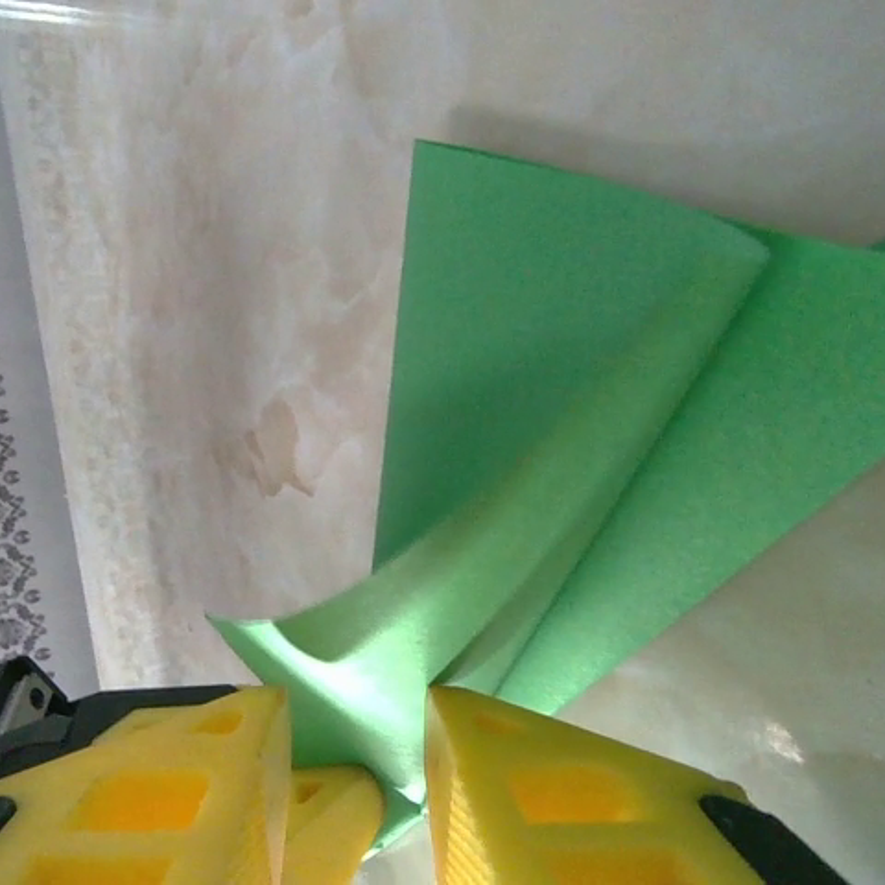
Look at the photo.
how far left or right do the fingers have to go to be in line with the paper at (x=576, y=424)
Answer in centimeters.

Close to 2.8cm right.

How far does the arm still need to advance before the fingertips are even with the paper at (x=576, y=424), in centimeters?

Still 1.6cm.

